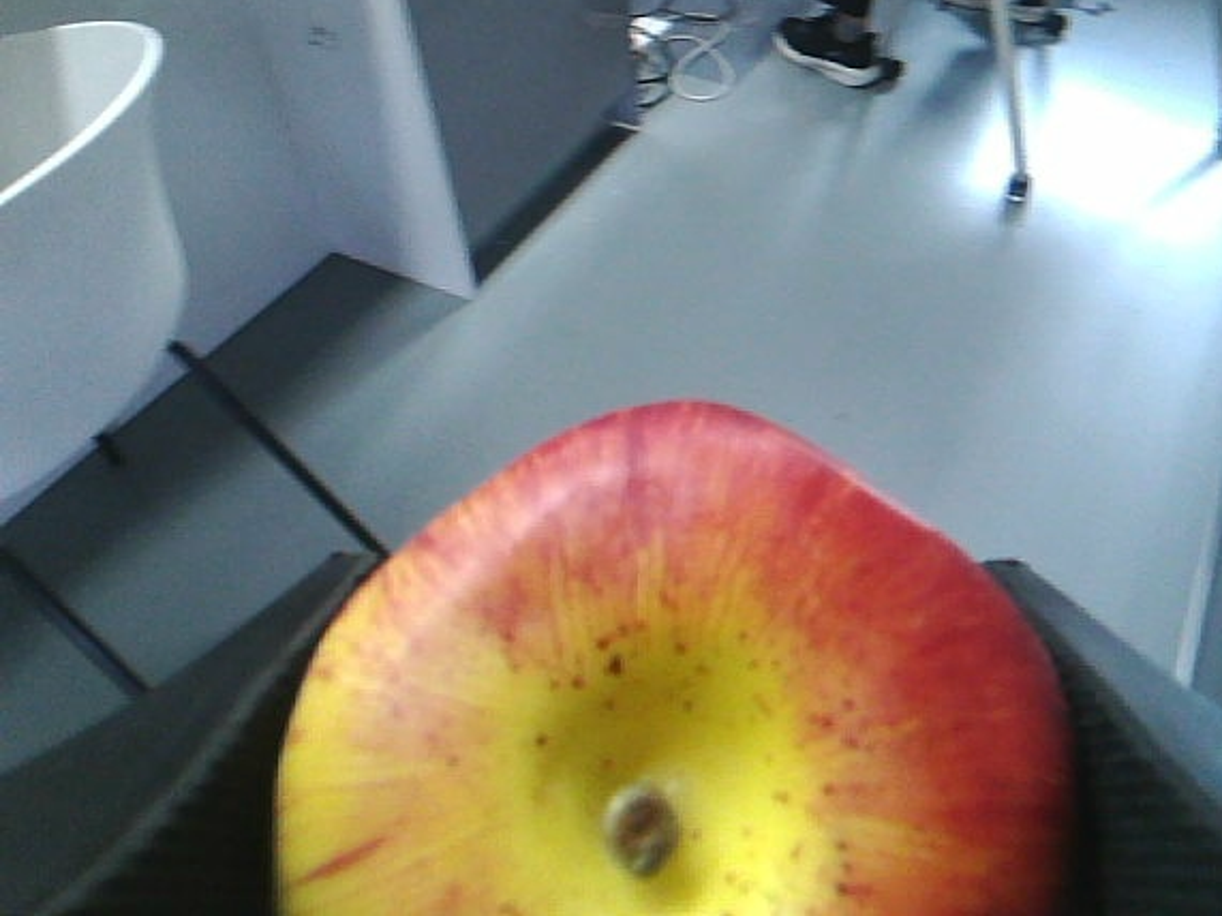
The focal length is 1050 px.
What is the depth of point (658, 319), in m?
1.806
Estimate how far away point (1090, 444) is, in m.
1.572
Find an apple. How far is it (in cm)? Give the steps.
Location: (673, 675)
Edge pixels: (313, 659), (1049, 659)
Size in pixels = 1049 - 313 = 736 px
True size ≈ 6.4 cm
Distance from the camera = focal length × true size / size in pixels = 1050 × 6.4 / 736 = 9.1 cm
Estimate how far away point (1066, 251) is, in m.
1.903
